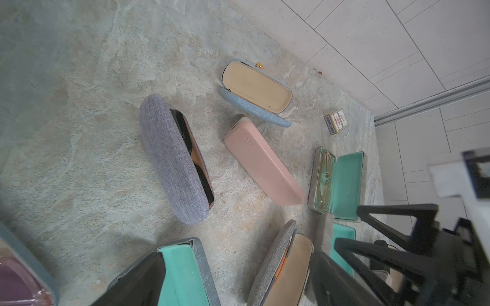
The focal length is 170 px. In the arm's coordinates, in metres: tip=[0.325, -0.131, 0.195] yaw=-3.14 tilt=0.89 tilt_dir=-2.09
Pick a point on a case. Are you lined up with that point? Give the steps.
Case: at (245, 142)
Going straight down, the gripper lands at: (172, 228)
Offset right in the picture ≈ 0.091 m
Offset up in the picture ≈ 0.122 m
Picture right, in the arm's axes = (cos(yaw), sin(yaw)) = (cos(-3.14), sin(-3.14)) = (-1.000, -0.002)
Picture up, in the arm's axes = (-sin(yaw), cos(yaw)) = (0.002, -1.000)
Move = offset right × picture right + offset up × picture up = 0.091 × (-1.000, -0.002) + 0.122 × (0.002, -1.000) = (-0.091, -0.122) m
Goal = tip + move = (0.325, -0.131) + (-0.091, -0.122) = (0.234, -0.253) m
Length of the move = √((-0.091)² + (-0.122)²) = 0.152 m
Lined up (within 0.02 m)? 0.152 ≥ 0.02, so no
